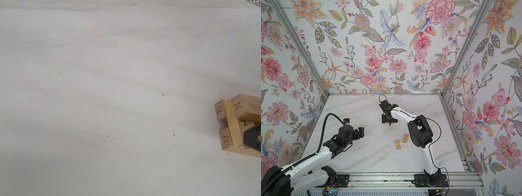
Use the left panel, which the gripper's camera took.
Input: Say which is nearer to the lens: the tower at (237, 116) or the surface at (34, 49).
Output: the surface at (34, 49)
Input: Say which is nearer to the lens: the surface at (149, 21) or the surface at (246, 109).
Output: the surface at (246, 109)
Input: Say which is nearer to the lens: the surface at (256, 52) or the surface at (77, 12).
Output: the surface at (77, 12)
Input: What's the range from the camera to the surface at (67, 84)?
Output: 241 millimeters
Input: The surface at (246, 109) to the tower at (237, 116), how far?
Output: 13 millimeters
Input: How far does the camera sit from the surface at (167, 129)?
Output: 271 millimeters
